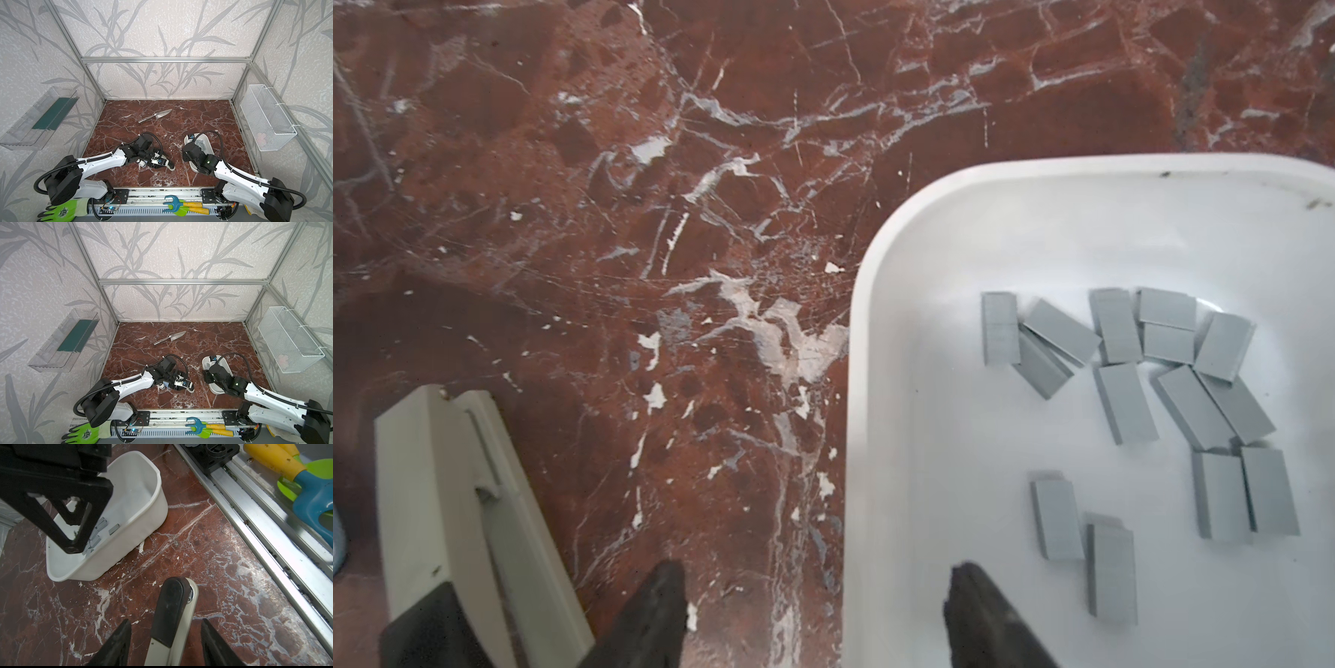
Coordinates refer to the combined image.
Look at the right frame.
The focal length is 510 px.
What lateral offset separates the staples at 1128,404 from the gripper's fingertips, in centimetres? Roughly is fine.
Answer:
Right: 12 centimetres
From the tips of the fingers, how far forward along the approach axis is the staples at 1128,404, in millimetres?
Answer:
Around 87 millimetres
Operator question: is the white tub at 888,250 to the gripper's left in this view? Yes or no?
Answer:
No
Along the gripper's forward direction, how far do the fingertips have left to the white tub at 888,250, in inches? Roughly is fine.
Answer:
Around 3 inches
